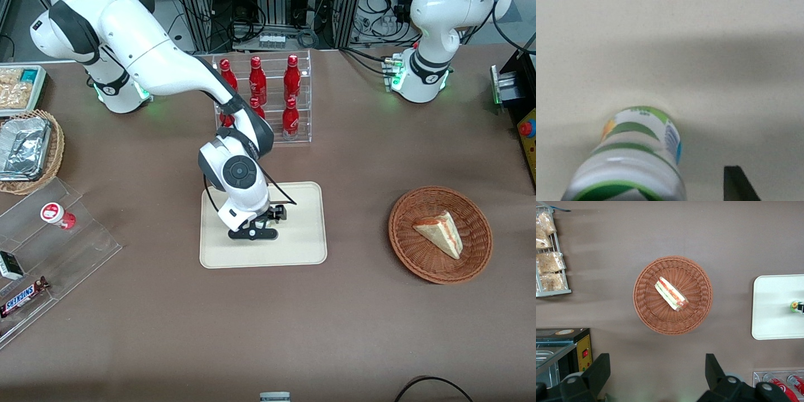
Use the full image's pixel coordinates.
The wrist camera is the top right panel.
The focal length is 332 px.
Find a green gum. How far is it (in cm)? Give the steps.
Position in the image: (624, 200)
Edges: (569, 183), (683, 183)
Size in the image = 683 - 569 = 114 px
True size ~ 4.4 cm
Depth = focal length * true size / size in the image = 332 * 4.4 / 114 = 12.8 cm
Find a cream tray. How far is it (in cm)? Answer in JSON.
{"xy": [757, 20], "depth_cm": 19.7}
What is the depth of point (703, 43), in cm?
20.1
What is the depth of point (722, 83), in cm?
20.5
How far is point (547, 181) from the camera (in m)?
0.224
